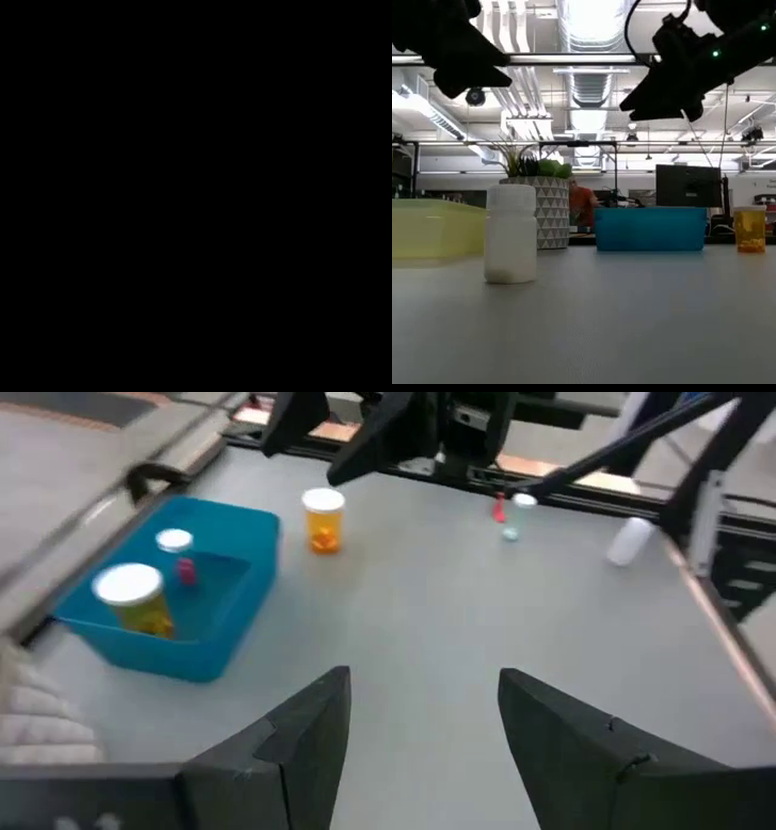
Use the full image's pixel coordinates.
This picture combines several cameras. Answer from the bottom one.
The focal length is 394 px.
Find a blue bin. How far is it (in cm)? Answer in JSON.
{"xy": [225, 623], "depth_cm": 32.1}
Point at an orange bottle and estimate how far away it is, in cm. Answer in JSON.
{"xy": [324, 517], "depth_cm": 45.2}
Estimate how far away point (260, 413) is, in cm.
71.1
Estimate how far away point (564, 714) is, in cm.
7.6
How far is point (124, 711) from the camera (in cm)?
31.8
